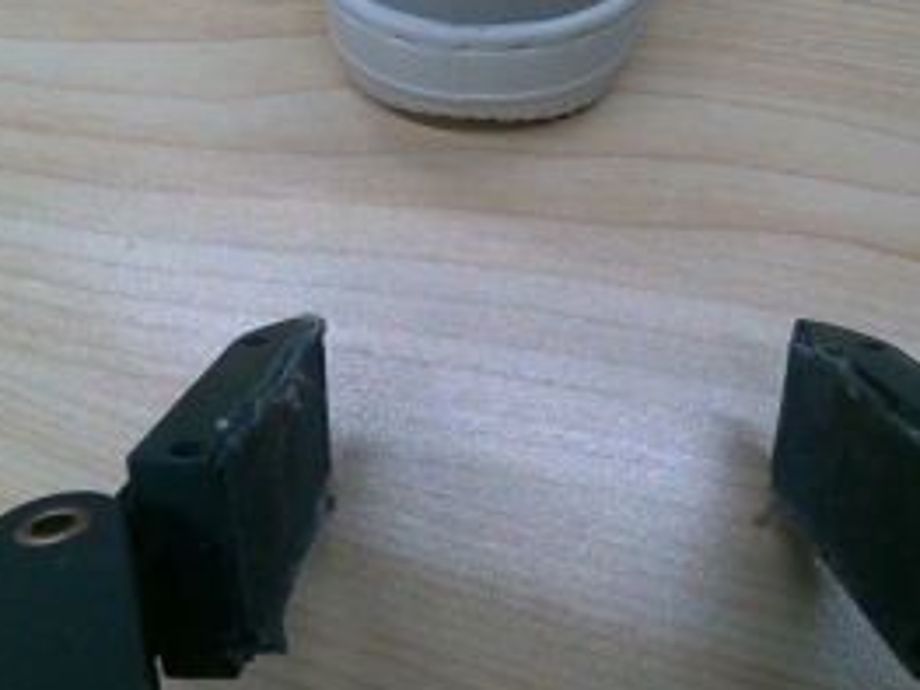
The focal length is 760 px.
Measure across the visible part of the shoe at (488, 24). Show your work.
True span: about 5.2 cm
Edges: (330, 24), (638, 24)
Apparent span = 638 - 330 = 308 px
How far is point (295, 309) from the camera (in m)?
0.119
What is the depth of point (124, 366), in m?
0.115
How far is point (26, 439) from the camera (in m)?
0.109
